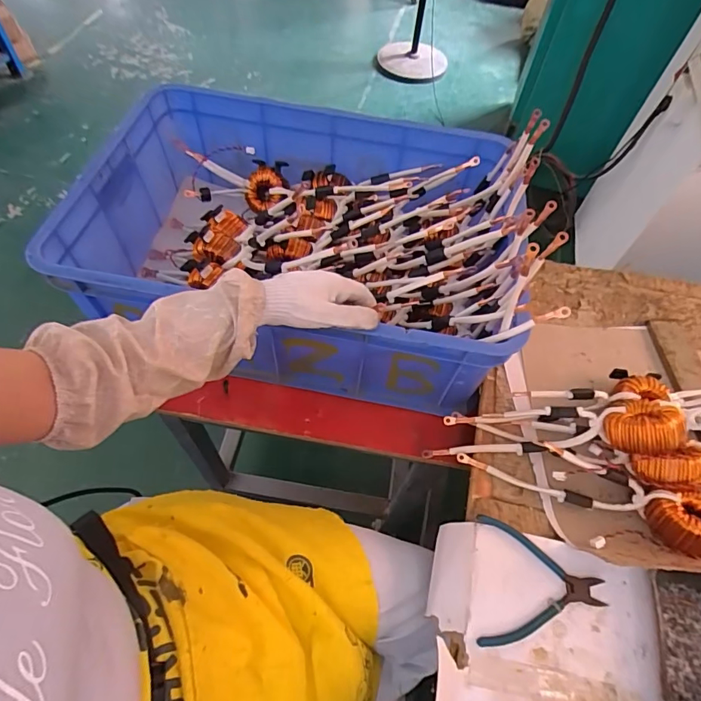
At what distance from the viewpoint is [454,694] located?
1.389 ft

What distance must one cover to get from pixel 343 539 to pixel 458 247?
15.84 inches

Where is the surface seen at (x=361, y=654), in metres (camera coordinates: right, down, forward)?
(0.012, 0.317, 0.471)

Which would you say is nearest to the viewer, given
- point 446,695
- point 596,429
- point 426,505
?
point 446,695

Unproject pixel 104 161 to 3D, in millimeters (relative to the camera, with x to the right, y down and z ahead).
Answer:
(-344, -265, 631)

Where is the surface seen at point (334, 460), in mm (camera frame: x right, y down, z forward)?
(-49, 326, 1331)

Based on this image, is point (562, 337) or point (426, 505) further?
point (426, 505)

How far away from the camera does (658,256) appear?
1223 millimetres

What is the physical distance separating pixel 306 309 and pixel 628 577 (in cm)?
45.7

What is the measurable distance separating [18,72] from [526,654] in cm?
295.2

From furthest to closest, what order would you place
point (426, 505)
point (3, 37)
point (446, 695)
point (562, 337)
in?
1. point (3, 37)
2. point (426, 505)
3. point (562, 337)
4. point (446, 695)

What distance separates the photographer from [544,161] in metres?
1.529

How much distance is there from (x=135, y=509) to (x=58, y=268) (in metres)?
0.288

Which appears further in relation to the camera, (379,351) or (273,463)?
(273,463)

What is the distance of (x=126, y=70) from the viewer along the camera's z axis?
2337mm

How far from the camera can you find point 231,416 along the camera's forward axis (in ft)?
2.123

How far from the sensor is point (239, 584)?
437 mm

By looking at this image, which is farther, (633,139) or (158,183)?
(633,139)

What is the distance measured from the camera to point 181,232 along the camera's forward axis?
80.6cm

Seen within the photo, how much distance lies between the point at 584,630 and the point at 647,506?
16.5 cm

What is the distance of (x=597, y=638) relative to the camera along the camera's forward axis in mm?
466

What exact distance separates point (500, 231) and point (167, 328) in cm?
41.5

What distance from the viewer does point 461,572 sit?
0.496 metres
